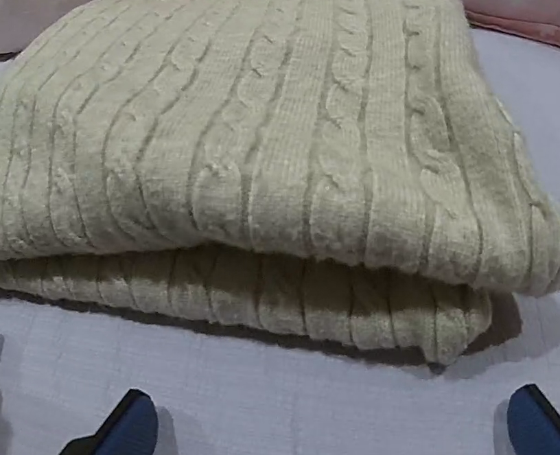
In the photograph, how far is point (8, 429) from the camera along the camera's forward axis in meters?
0.109

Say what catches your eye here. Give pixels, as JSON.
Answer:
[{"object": "sweater", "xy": [254, 139]}]

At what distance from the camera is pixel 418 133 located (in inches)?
4.03

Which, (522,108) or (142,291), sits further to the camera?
(522,108)

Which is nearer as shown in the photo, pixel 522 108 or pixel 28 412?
pixel 28 412

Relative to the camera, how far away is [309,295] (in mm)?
113

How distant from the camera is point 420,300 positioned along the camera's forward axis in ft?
0.344

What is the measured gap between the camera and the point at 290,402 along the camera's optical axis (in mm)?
110

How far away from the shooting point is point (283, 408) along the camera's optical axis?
109 millimetres

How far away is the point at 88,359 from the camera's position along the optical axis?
0.123 m

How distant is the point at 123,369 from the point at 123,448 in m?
0.040

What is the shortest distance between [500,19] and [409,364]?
27.6cm

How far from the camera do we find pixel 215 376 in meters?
0.117

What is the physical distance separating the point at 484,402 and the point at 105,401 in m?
0.116

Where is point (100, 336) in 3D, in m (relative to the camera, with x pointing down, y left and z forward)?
(0.034, 0.061, 0.128)

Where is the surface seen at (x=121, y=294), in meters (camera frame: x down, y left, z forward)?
(0.020, 0.051, 0.126)

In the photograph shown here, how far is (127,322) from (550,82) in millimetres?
259

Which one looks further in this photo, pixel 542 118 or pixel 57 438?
pixel 542 118
